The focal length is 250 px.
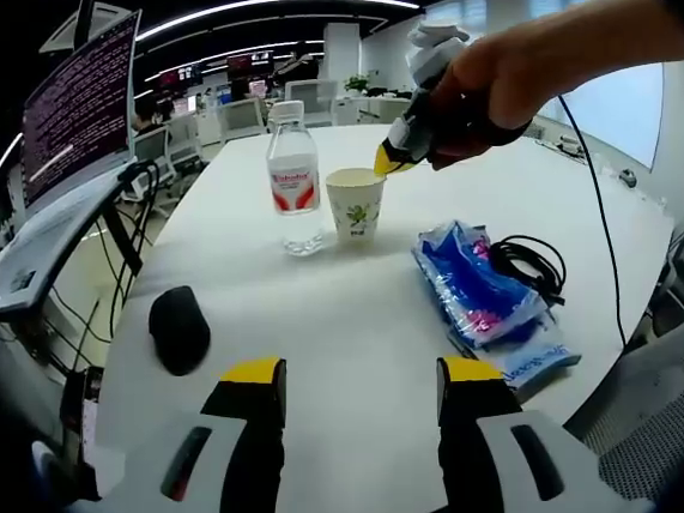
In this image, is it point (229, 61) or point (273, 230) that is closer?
point (273, 230)

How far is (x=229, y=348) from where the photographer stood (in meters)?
0.20

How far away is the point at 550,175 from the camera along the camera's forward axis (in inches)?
23.30

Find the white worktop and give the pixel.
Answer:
(331, 312)

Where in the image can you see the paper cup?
[355,204]

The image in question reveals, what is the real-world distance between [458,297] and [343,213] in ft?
0.51

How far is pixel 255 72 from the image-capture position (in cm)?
250.0

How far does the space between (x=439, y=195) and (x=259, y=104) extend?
230.0cm

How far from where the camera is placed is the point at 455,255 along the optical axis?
241 mm

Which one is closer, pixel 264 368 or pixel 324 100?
pixel 264 368

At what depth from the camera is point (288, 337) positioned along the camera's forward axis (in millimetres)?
215

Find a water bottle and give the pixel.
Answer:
(292, 192)

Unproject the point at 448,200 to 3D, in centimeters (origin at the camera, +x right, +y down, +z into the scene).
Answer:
(18.9, -9.9, 41.6)

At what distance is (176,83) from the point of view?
7.214 ft

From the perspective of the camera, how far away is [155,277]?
279mm

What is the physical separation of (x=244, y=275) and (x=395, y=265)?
6.93 inches

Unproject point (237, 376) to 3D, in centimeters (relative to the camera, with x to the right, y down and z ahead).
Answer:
(-4.4, 5.0, 9.1)

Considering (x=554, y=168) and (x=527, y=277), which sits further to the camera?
(x=554, y=168)

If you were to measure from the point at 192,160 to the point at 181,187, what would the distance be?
33.2cm

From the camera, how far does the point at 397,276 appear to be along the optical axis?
0.27 meters
